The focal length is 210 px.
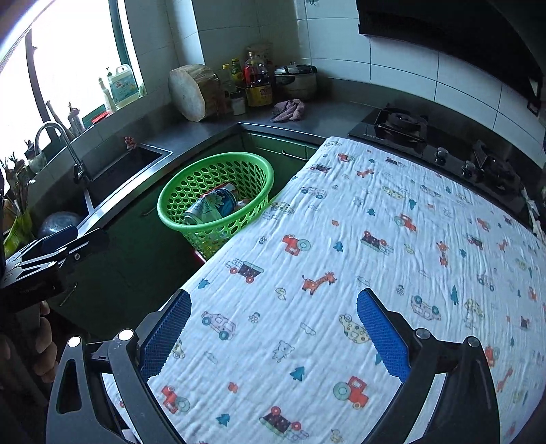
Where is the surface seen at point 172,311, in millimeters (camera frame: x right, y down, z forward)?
(-47, 37, 87)

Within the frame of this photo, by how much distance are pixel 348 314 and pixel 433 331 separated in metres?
0.128

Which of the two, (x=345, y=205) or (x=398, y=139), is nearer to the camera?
(x=345, y=205)

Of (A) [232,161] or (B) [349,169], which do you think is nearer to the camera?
(B) [349,169]

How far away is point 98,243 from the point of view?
130 mm

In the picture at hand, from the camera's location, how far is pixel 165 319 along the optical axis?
8.0 centimetres

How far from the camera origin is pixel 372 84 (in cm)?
72.9

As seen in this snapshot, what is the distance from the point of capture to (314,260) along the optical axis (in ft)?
0.972

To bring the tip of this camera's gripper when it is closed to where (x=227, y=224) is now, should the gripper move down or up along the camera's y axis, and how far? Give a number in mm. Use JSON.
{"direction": "up", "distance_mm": 50}

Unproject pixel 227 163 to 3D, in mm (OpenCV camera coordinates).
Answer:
(-118, -182, 530)

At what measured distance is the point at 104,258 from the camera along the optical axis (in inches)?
21.02

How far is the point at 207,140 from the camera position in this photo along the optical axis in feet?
2.283

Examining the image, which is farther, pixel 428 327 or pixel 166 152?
pixel 166 152

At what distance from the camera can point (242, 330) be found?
0.242 metres

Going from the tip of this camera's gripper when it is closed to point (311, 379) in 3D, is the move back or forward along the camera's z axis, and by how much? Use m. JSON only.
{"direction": "forward", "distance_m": 0.063}

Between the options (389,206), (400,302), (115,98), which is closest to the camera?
(400,302)

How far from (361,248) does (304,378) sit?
202 millimetres

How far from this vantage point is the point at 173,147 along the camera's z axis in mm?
702

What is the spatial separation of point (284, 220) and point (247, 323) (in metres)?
0.179

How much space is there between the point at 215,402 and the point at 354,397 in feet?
0.526

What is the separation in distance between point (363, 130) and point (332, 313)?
0.612m

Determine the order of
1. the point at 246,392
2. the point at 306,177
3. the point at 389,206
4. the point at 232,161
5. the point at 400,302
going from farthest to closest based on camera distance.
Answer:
the point at 232,161
the point at 306,177
the point at 389,206
the point at 400,302
the point at 246,392

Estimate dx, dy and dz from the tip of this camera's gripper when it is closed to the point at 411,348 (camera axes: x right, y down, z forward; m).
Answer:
(0.053, 0.009, -0.070)

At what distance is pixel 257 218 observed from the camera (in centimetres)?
36.6

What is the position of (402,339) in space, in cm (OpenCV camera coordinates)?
(5.2, 4.2, 6.4)

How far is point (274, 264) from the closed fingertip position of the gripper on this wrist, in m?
0.172

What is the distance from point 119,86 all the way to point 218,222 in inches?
39.58
